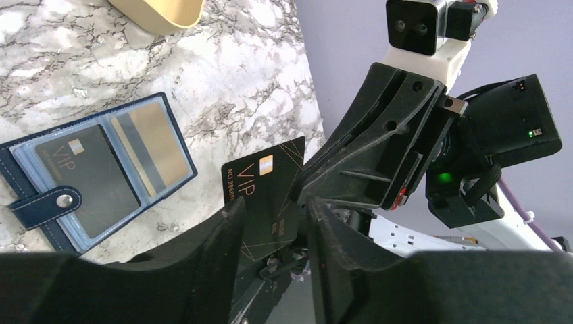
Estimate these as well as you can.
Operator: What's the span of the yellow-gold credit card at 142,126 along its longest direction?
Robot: Around 8.6 cm long.
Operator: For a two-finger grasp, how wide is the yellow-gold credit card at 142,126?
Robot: 5.4 cm wide.
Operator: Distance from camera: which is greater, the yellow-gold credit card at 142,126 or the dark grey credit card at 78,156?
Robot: The more distant is the yellow-gold credit card.
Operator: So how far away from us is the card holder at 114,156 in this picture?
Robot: 26.4 cm, roughly.
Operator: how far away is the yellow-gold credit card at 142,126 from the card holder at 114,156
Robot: About 4.2 cm, straight-line.
